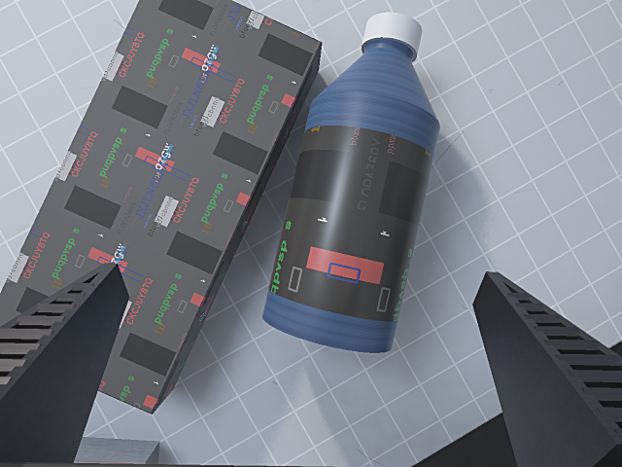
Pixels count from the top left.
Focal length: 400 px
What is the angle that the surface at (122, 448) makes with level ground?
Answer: ~90 deg
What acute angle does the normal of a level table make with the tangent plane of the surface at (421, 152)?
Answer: ~50 deg
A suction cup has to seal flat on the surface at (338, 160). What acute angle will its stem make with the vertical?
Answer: ~26 deg
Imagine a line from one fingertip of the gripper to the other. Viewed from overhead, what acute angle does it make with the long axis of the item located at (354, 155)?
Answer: ~79 deg
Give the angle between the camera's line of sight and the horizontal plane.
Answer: ~88 deg
